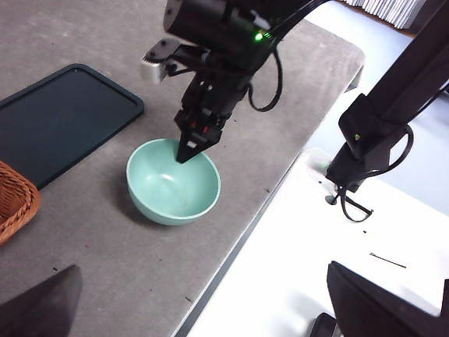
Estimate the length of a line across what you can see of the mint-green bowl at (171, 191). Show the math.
Actual size: about 12.6 cm
Edge pixels: (127, 163), (215, 203)
Size in the image = sqrt((215 - 127)^2 + (203 - 163)^2) = 97 px
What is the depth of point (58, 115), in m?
0.555
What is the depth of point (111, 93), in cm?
61.3
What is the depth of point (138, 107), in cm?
60.0
